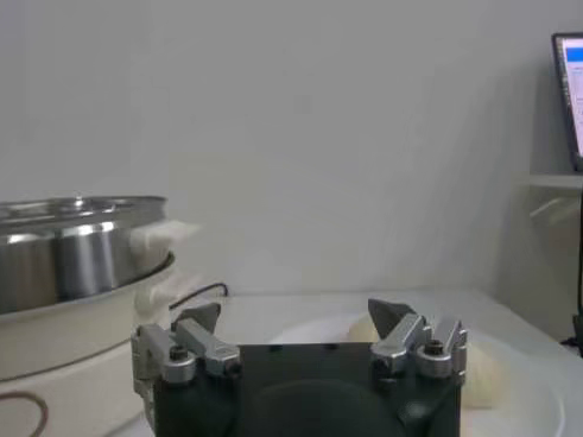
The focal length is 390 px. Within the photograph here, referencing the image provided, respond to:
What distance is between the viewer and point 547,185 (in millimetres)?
708

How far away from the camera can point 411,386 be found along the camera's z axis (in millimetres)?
140

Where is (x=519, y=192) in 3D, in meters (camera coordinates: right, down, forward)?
(0.474, -0.053, 0.817)

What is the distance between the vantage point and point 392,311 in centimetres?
20.6

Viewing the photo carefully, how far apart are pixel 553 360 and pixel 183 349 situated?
52.9cm

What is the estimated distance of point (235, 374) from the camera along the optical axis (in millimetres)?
145

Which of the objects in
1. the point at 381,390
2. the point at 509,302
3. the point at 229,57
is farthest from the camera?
the point at 509,302

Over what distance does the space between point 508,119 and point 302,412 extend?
2.777 feet

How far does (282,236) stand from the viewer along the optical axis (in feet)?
2.591

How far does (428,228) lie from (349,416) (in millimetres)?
740

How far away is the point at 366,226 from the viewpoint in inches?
31.50

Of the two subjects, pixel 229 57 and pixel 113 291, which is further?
pixel 229 57

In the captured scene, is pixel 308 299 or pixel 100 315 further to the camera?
pixel 308 299

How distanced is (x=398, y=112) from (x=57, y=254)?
0.656m

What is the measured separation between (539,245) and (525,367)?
473mm

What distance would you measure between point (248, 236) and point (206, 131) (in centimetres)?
22.2

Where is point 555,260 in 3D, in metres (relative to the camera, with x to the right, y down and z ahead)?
(0.563, 0.090, 0.837)

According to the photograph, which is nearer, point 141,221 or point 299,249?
point 141,221

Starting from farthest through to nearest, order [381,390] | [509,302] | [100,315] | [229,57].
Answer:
1. [509,302]
2. [229,57]
3. [100,315]
4. [381,390]

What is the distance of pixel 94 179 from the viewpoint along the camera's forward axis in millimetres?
758

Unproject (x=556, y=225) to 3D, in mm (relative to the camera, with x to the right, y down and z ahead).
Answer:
(556, 14, 824)

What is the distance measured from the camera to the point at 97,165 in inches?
29.71

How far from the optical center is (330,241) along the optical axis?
798mm
